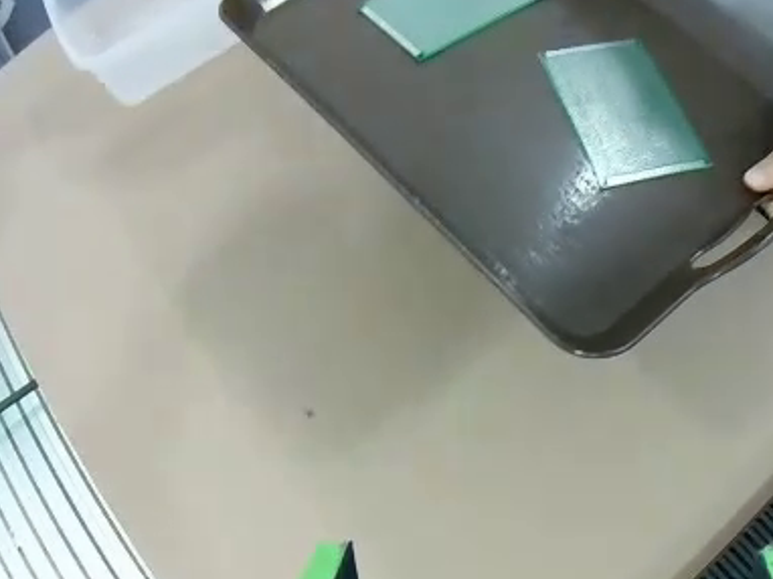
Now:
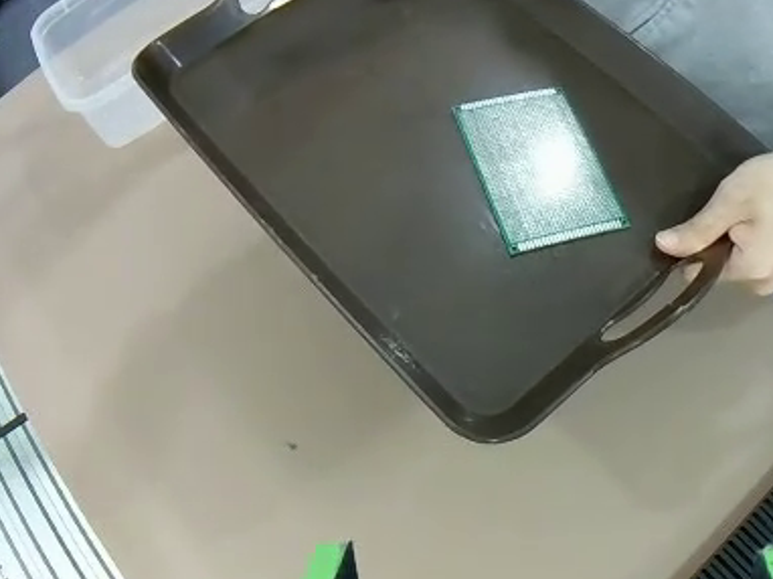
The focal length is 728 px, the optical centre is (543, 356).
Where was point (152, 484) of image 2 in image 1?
[165, 453]
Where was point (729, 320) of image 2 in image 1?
[763, 288]
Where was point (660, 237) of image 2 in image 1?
moved
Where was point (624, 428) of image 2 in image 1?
[652, 398]
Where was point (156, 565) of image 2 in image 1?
[169, 536]
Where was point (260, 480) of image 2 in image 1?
[275, 449]
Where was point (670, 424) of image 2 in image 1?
[700, 395]
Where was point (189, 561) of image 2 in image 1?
[202, 532]
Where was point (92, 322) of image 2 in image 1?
[104, 286]
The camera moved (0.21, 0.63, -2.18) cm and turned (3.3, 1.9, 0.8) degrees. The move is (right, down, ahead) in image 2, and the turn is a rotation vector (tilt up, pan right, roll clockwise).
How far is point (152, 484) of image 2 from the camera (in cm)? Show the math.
In image 1: (165, 453)
Lens distortion: too large to triangulate
Estimated depth ≈ 54.4 cm
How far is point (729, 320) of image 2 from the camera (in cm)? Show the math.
In image 1: (763, 288)
Lens distortion: small
With the camera's turn undone = (763, 288) rotated by (-3.3, -1.9, -0.8) degrees = (735, 328)
Shift in y = 328 − 320 = 8 px, too small to triangulate
Estimated depth ≈ 64.3 cm
